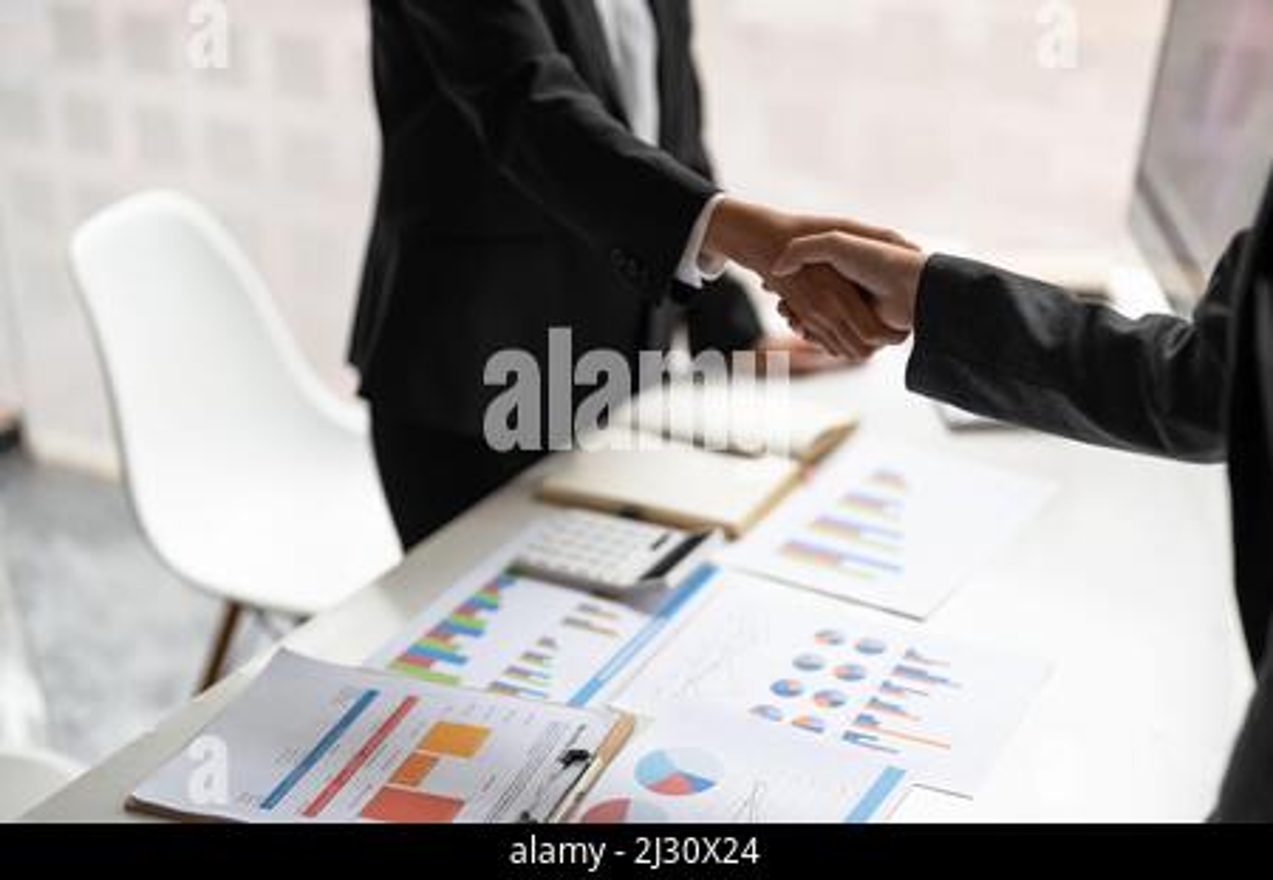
Prompt: Work out how far the paper with pie chart seen at (841, 680) is from the camera's viewpoint.
Options: 1.64 m | 0.48 m | 0.89 m
Response: 1.64 m

Prompt: What's the depth to the calculator seen at (612, 553)?
Options: 2.89 m | 1.77 m
Response: 1.77 m

